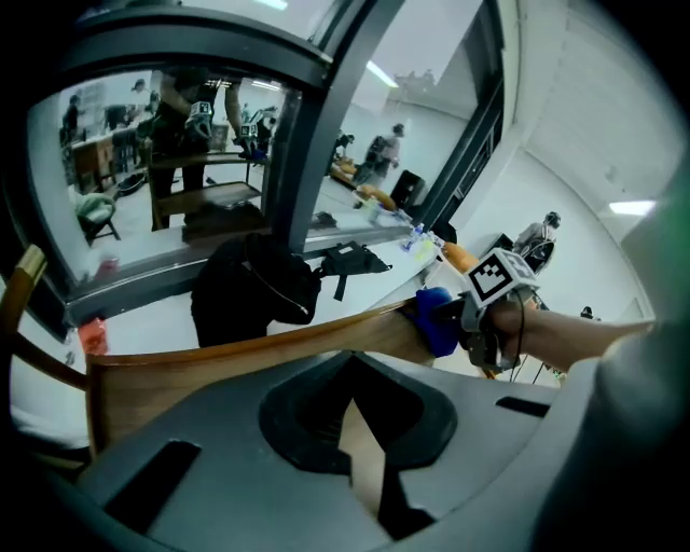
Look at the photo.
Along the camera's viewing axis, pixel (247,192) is 93.0 cm out.
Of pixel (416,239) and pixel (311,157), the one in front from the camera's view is pixel (311,157).
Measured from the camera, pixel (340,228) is 102.0 cm away.
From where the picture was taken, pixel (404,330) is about 29.4 cm away.
